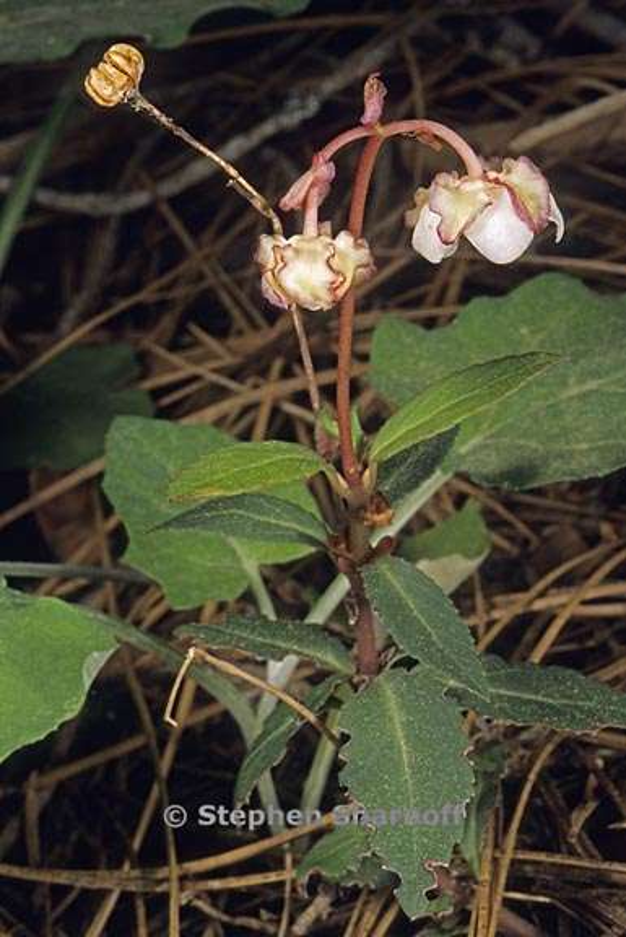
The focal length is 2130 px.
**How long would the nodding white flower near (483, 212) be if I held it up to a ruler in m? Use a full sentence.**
The longest side of the nodding white flower near (483, 212) is approximately 0.017 m.

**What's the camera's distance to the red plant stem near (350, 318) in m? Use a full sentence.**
The red plant stem near (350, 318) appears at a camera distance of 0.248 m.

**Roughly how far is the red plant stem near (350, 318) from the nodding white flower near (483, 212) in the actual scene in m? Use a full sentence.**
A string stretched from the red plant stem near (350, 318) to the nodding white flower near (483, 212) would measure 0.020 m.

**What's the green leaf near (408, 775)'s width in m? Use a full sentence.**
Side to side, the width of the green leaf near (408, 775) is about 0.015 m.

